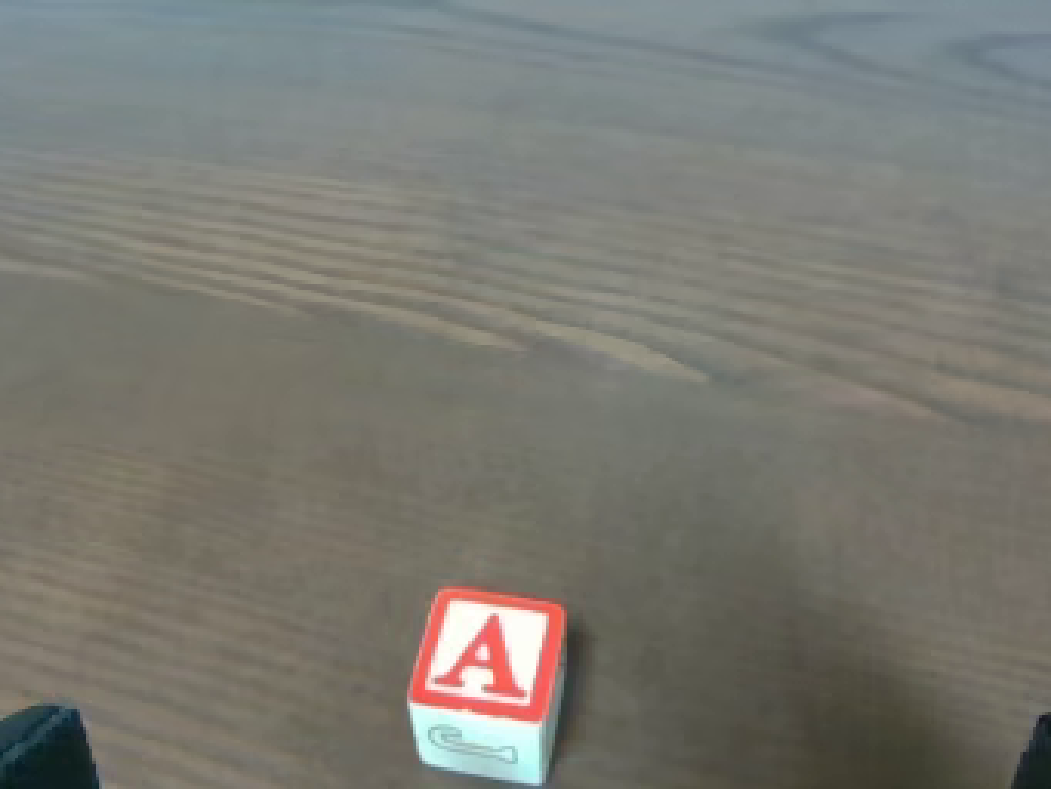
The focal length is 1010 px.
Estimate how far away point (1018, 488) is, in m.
0.288
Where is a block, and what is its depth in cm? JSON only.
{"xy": [485, 698], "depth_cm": 21.2}
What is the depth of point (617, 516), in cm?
28.3
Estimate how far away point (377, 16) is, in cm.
50.0
